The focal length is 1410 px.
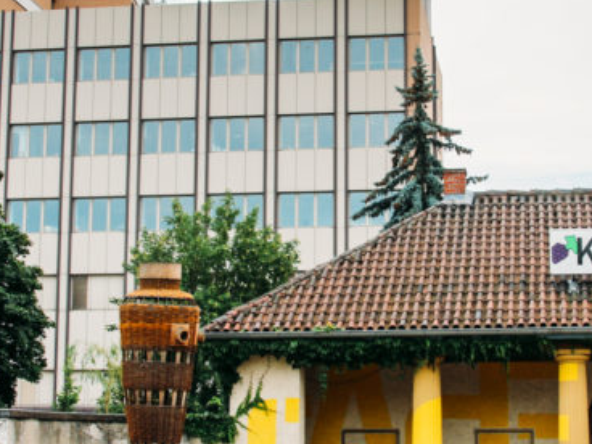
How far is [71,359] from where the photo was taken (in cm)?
5235

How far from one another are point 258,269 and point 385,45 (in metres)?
14.8

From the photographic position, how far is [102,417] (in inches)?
966

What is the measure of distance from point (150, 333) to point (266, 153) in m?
34.0

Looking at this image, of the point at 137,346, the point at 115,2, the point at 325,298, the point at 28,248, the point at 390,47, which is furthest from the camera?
the point at 115,2

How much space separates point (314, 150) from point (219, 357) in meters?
30.3

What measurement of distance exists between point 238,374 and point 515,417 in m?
5.71

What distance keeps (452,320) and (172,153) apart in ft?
107

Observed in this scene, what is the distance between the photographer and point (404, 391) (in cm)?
2704

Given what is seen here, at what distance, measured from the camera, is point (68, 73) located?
5676 centimetres

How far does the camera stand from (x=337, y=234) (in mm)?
53328

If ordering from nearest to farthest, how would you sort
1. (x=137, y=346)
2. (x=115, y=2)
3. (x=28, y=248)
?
1. (x=137, y=346)
2. (x=28, y=248)
3. (x=115, y=2)

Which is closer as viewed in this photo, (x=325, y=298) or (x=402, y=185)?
(x=325, y=298)

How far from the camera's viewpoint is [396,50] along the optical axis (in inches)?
2130

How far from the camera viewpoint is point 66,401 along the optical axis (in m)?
41.7

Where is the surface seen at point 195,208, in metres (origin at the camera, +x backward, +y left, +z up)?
(-54.28, 3.87, 0.53)

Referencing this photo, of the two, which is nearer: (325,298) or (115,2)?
(325,298)

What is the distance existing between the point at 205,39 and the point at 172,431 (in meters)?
36.5

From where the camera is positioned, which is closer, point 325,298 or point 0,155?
point 325,298

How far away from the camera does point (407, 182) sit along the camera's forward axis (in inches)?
1642

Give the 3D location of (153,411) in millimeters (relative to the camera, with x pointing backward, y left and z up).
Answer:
(-20765, 2089, -2772)

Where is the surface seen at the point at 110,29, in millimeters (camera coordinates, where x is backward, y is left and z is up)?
(-56726, 7503, 7768)

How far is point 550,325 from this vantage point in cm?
2371
